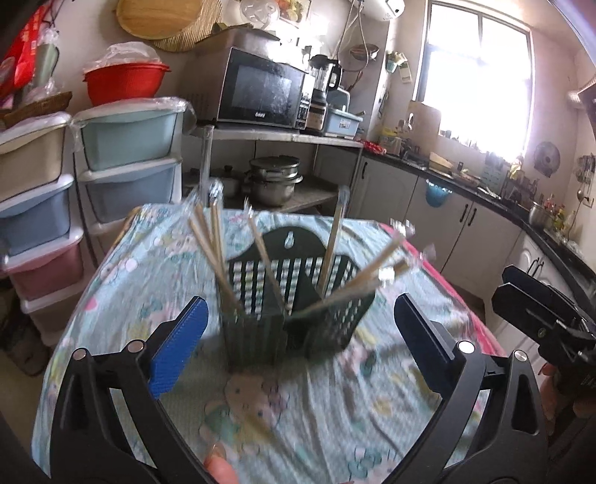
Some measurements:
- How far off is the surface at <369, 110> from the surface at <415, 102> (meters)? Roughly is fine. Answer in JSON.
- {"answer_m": 0.5}
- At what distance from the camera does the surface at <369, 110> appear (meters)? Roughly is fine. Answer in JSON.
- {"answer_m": 1.6}
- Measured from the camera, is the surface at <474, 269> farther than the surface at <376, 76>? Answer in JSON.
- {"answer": false}
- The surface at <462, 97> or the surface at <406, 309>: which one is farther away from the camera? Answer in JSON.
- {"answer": "surface at <462, 97>"}
